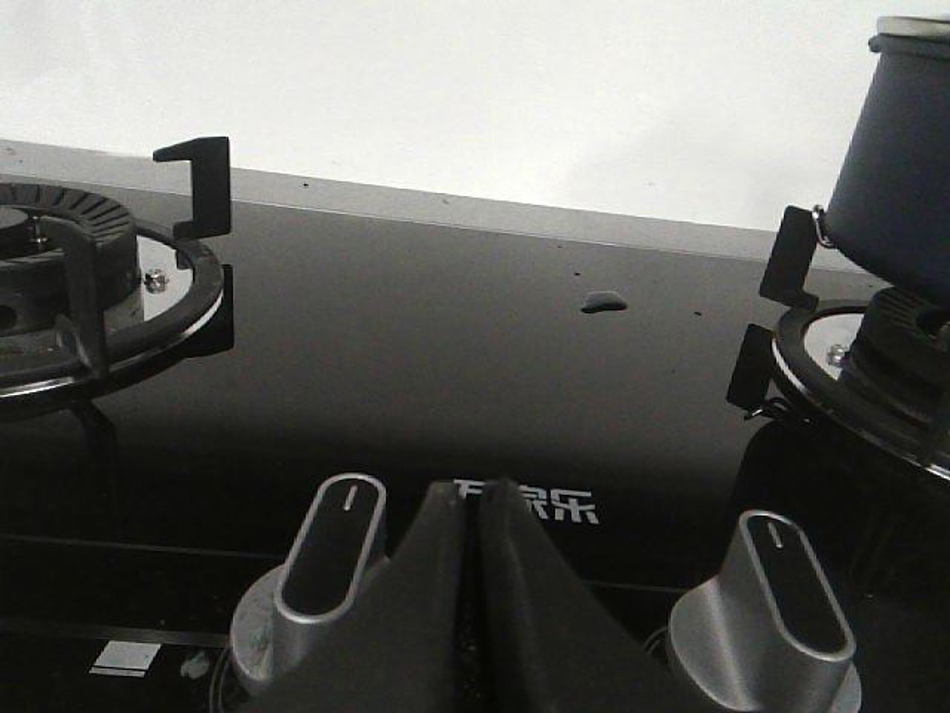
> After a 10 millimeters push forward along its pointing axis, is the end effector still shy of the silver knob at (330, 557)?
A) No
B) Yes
B
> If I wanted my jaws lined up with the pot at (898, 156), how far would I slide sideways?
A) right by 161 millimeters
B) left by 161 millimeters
A
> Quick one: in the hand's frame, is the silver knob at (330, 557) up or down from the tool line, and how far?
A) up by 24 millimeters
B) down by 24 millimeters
B
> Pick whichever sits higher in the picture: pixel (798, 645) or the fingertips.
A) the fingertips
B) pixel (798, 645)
A
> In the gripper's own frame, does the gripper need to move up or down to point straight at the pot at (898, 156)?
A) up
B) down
A
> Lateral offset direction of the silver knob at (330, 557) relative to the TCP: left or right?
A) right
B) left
B
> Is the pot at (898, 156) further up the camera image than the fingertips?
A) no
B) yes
B
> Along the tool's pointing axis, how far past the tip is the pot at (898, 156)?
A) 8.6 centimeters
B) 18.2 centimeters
B
